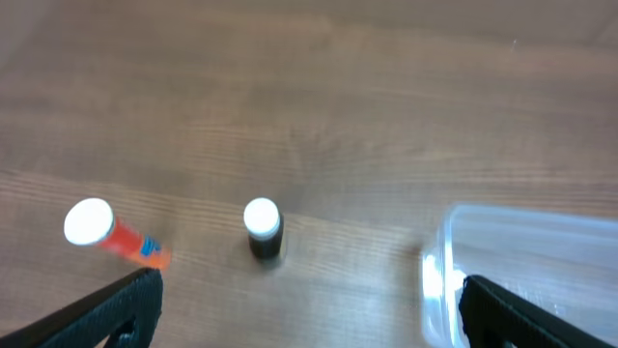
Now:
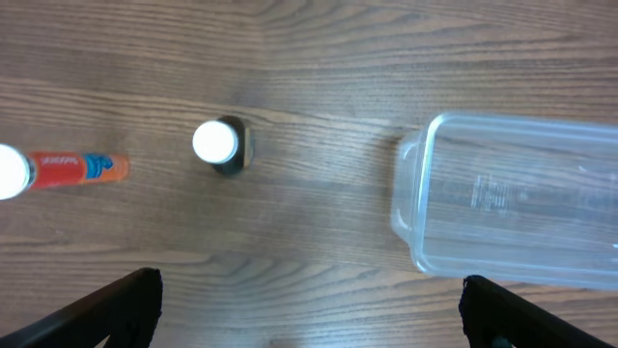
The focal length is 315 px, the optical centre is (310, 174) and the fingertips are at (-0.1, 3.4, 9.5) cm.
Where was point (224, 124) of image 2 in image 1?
[272, 202]
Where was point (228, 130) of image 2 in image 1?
[274, 207]
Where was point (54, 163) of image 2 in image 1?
[125, 229]
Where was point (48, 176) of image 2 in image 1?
[118, 236]
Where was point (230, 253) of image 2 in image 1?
out of view
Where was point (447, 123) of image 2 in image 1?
[463, 213]
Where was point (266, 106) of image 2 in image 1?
[300, 212]
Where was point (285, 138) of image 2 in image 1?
[316, 240]
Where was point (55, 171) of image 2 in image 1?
[124, 235]
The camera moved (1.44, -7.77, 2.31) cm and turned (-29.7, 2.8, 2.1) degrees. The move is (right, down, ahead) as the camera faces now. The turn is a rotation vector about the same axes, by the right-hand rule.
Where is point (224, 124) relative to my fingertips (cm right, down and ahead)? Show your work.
Same point in image 1: (272, 202)
Lens distortion: small
With the camera's turn undone = (272, 202) rotated by (29.7, -2.8, -2.1) degrees = (249, 31)
Shift in y = 31 - 124 = -93 px
Pixels from centre = 31 - 174 = -143 px
Depth = (focal length × move down - pixels from centre × move ahead) / shift = (315 × (-7.77) - (-143) × 2.31) / (-93) = (-2447.55 - (-330.33)) / (-93) = -2117.22 / (-93) = 22.8 cm
Right of the camera = (x - centre x) × depth / focal length = (224 - 310) × 22.8 / 315 = -6.2 cm
Down from the camera = (y - centre y) × depth / focal length = (124 - 174) × 22.8 / 315 = -3.6 cm
Offset = (right, down, depth) - fingertips = (-6.2, -3.6, 22.8) - (-0.1, 3.4, 9.5) = (-6.1, -7.0, 13.3) cm
Between the fingers? no
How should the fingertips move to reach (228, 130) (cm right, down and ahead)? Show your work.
Same point in image 1: (274, 207)
Lens distortion: small
With the camera's turn undone = (274, 207) rotated by (29.7, -2.8, -2.1) degrees = (252, 37)
Shift in y = 37 - 130 = -93 px
Pixels from centre = 37 - 174 = -137 px
Depth = (focal length × move down - pixels from centre × move ahead) / shift = (315 × (-7.77) - (-137) × 2.31) / (-93) = (-2447.55 - (-316.47)) / (-93) = -2131.08 / (-93) = 22.9 cm
Right of the camera = (x - centre x) × depth / focal length = (228 - 310) × 22.9 / 315 = -6.0 cm
Down from the camera = (y - centre y) × depth / focal length = (130 - 174) × 22.9 / 315 = -3.2 cm
Offset = (right, down, depth) - fingertips = (-6.0, -3.2, 22.9) - (-0.1, 3.4, 9.5) = (-5.9, -6.6, 13.4) cm
Between the fingers? no
